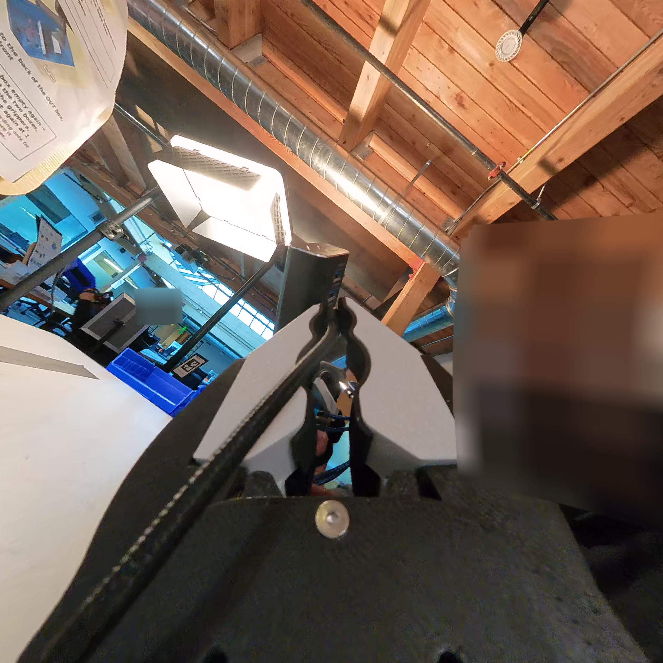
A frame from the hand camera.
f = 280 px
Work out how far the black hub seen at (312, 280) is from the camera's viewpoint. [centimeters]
15.4 centimeters

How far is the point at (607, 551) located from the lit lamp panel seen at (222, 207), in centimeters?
86.4 centimeters

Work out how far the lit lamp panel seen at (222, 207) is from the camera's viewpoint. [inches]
28.0 inches

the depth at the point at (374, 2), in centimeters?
183.8 centimeters

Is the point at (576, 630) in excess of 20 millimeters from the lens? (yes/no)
yes

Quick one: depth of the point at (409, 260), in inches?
102.7 inches

